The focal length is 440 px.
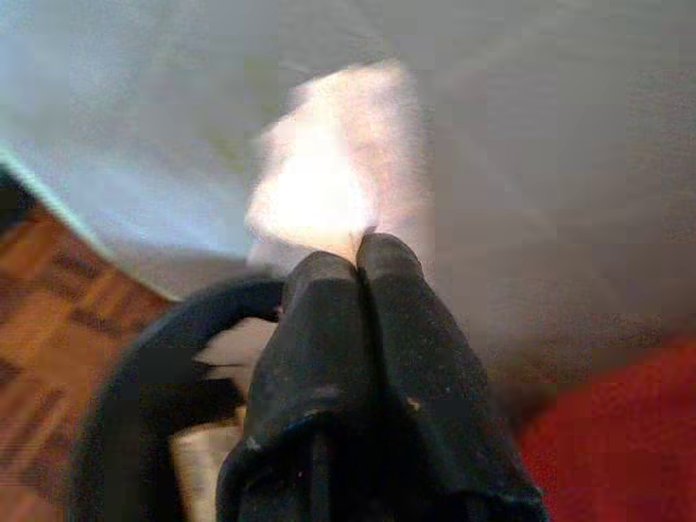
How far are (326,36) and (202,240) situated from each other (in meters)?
0.299

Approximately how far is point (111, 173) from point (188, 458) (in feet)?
0.947

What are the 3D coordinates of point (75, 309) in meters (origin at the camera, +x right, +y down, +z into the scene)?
(-0.496, 0.097, 0.799)

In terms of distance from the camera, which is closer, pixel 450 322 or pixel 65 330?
pixel 450 322

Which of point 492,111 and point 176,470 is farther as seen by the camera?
point 176,470

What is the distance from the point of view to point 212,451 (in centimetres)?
45.4

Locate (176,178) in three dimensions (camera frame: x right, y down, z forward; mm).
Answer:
(-131, -59, 337)

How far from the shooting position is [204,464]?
1.452 ft

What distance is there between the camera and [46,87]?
294mm

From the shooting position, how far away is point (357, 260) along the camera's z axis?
0.296 feet

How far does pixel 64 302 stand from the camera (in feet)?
2.652

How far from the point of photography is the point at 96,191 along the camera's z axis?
433mm

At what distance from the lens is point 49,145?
0.377 m

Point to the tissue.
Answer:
(331, 175)

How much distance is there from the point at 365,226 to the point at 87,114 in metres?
0.287

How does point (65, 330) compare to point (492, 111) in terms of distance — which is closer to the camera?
point (492, 111)

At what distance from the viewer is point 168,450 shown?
0.450 metres

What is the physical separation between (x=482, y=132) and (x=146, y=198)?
0.314 meters
